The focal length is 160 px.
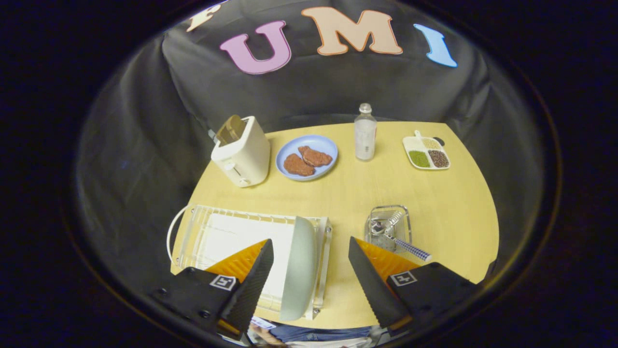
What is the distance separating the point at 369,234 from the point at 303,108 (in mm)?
678

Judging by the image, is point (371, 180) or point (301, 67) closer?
point (371, 180)

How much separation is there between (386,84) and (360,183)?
20.22 inches

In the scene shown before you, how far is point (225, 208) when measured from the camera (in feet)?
1.512

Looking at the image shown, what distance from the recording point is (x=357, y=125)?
38.3cm

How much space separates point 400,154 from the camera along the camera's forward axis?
0.450 metres

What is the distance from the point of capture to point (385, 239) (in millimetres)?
291

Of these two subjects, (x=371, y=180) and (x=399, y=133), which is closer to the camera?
(x=371, y=180)

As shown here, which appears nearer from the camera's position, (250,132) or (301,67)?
(250,132)

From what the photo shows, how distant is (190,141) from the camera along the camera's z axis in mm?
656

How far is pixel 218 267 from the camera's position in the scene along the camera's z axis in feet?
0.267

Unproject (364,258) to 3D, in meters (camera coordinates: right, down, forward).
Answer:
(0.039, 0.069, 0.103)

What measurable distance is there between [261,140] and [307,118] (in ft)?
1.158

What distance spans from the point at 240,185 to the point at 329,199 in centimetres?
28.9

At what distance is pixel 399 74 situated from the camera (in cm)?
42.9

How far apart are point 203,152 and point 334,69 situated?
2.782 ft

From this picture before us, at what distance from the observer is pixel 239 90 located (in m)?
0.579

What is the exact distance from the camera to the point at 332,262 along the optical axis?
0.309m

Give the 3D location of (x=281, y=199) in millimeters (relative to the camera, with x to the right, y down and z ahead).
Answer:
(-90, 64, 441)

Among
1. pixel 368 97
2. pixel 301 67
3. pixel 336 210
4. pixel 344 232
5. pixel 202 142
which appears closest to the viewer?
pixel 344 232

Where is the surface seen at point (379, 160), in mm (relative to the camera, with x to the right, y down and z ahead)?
(205, -69, 453)

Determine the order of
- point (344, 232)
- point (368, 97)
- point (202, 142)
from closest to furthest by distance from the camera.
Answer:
point (344, 232) < point (368, 97) < point (202, 142)

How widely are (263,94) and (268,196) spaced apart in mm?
554
